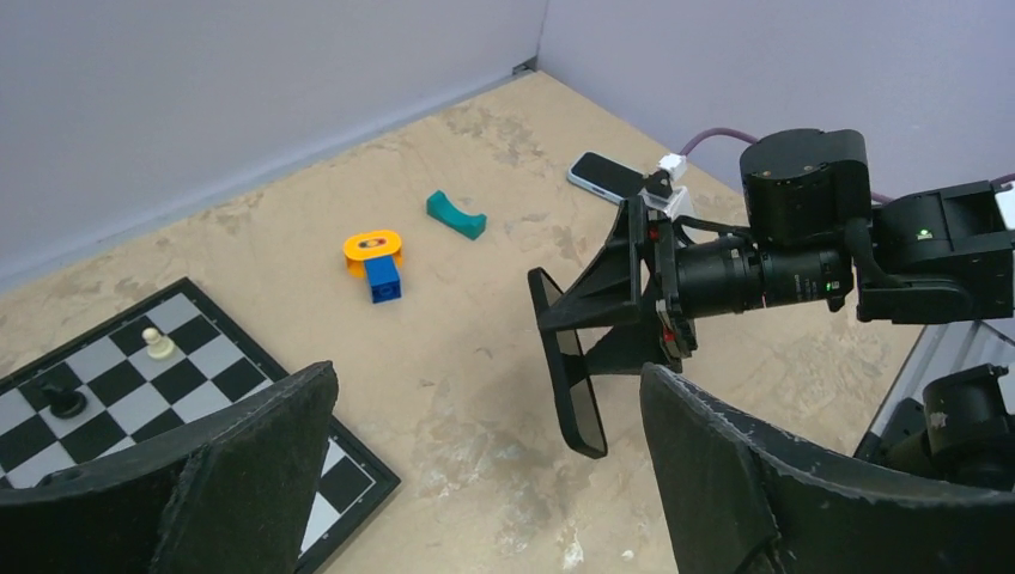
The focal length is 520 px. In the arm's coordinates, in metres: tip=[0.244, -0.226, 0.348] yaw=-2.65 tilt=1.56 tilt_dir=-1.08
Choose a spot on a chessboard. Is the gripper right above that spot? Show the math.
Chessboard: at (146, 394)
Going straight down, the gripper lands: below the picture
Error right in the picture ≈ -0.283 m
Error up in the picture ≈ 0.147 m
Picture right, in the arm's axes = (cos(yaw), sin(yaw)) = (cos(-2.65), sin(-2.65)) = (-0.882, -0.472)
Picture up, in the arm's axes = (-sin(yaw), cos(yaw)) = (0.472, -0.882)
Move = error right · picture right + error up · picture up = -0.283 · (-0.882, -0.472) + 0.147 · (0.472, -0.882) = (0.319, 0.004) m
Target = tip + move = (0.244, -0.226) + (0.319, 0.004) = (0.563, -0.222) m
Distance to move = √(0.319² + 0.004²) = 0.319 m
Lined up (within 0.02 m)? 0.319 ≥ 0.02, so no
